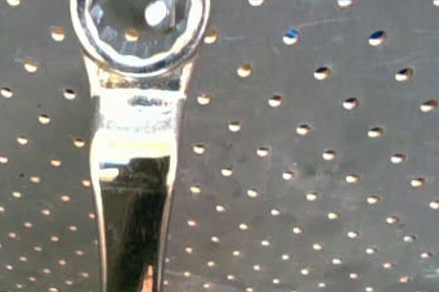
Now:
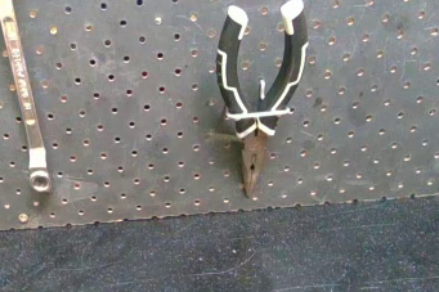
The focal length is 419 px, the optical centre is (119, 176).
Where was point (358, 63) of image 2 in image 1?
out of view
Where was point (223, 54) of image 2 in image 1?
out of view
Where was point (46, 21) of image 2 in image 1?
[227, 112]
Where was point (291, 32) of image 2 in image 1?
out of view
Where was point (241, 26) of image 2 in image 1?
out of view
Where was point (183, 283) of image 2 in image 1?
out of view
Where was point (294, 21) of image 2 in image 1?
out of view
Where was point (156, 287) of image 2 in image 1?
out of view
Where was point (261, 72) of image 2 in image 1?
out of view
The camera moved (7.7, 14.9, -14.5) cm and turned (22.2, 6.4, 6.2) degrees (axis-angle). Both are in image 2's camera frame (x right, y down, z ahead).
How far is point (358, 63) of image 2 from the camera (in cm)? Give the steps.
In image 1: out of view, so can't triangulate
Estimated depth ≈ 32.2 cm
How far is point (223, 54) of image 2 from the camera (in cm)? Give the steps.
In image 1: out of view, so can't triangulate
Estimated depth ≈ 29.3 cm
